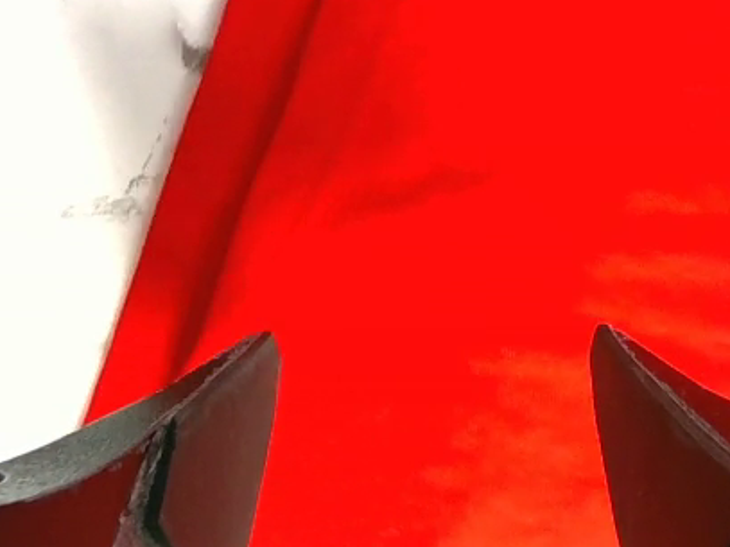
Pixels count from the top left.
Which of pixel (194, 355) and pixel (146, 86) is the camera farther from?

It would be pixel (194, 355).

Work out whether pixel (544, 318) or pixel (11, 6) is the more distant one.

Looks like pixel (544, 318).

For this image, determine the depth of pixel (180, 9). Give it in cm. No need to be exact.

14 centimetres, roughly.

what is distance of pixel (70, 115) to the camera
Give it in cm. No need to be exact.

Around 14 centimetres.

